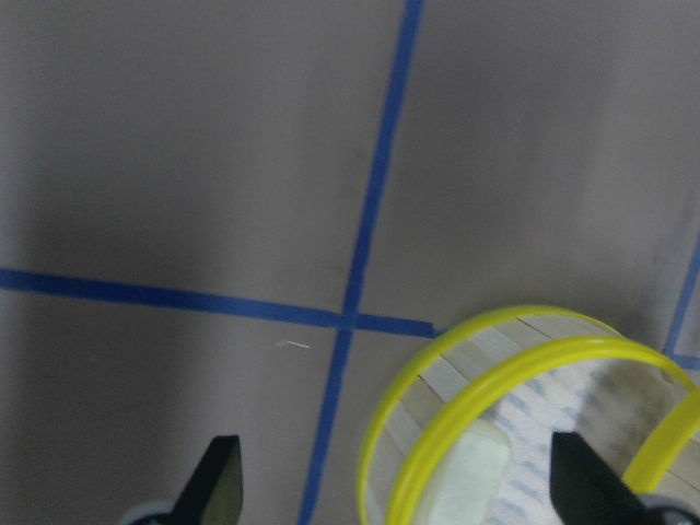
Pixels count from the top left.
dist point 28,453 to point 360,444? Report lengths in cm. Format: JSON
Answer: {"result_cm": 18.0}
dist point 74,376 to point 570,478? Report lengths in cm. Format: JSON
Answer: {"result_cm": 23.6}
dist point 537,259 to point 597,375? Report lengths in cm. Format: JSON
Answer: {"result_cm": 8.1}
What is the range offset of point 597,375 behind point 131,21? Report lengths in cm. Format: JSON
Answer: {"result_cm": 8.6}
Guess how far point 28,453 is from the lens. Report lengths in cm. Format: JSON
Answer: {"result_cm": 26.0}
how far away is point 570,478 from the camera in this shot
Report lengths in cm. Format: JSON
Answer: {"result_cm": 13.1}
